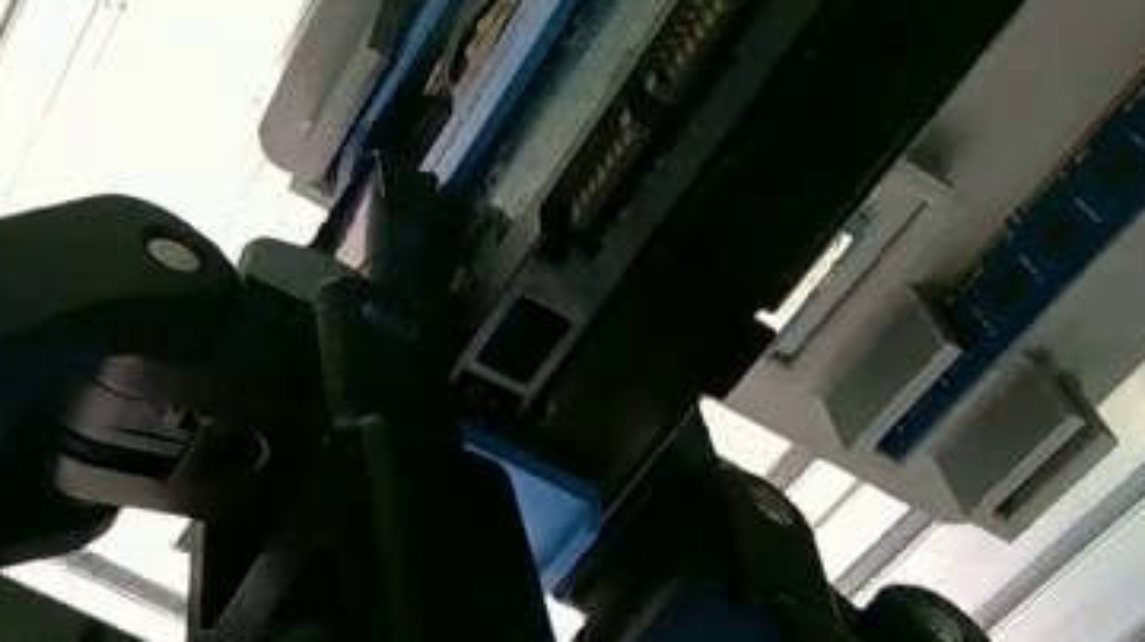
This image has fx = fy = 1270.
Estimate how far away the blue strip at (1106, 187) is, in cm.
26.6
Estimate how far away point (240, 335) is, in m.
0.110
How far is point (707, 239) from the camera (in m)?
0.110
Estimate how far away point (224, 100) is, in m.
0.285
